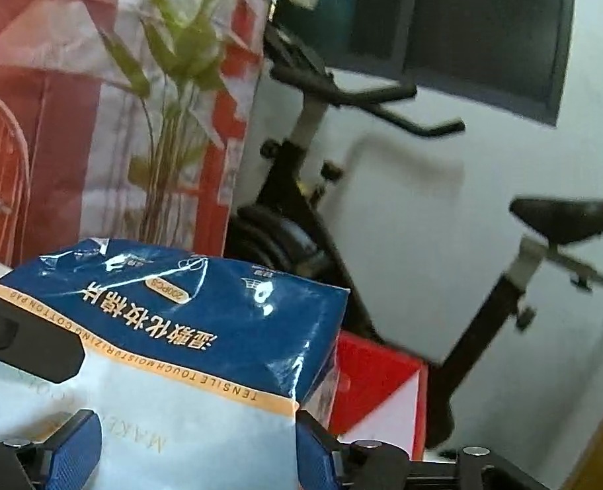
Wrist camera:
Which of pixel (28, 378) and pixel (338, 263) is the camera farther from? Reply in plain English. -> I think pixel (338, 263).
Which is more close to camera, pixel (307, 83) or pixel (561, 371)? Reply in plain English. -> Pretty sure it's pixel (307, 83).
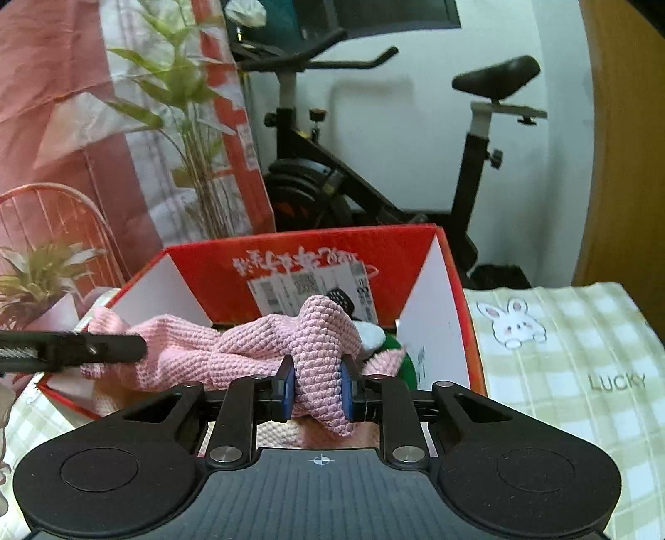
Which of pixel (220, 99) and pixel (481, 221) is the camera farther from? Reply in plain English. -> I think pixel (481, 221).
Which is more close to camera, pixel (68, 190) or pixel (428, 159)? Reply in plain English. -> Pretty sure it's pixel (68, 190).
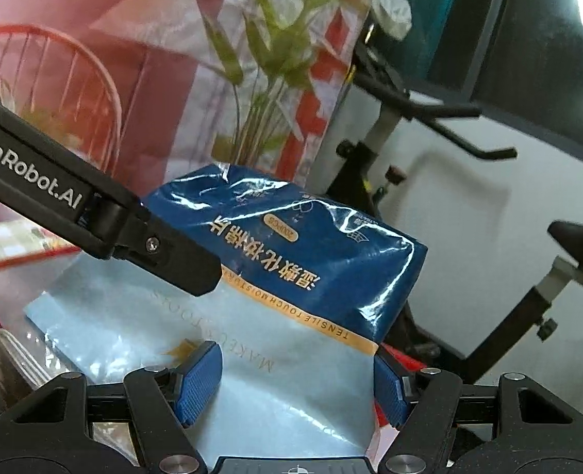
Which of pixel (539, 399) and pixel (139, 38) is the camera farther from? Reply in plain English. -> I think pixel (139, 38).
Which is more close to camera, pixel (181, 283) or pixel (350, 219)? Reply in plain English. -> Pretty sure it's pixel (181, 283).
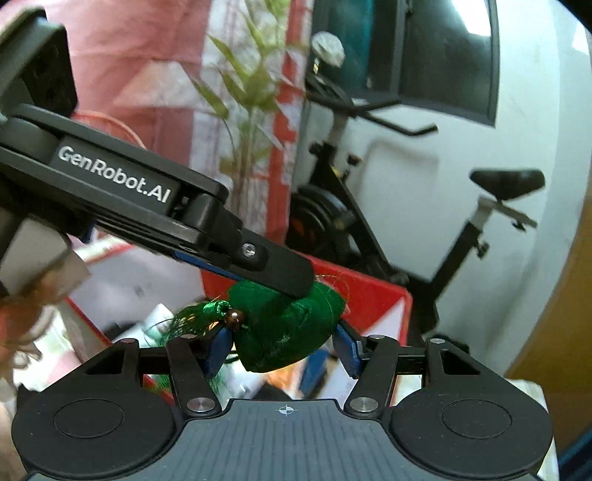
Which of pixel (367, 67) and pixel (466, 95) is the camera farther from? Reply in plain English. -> I think pixel (367, 67).
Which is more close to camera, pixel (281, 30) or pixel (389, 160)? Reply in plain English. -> Pretty sure it's pixel (281, 30).
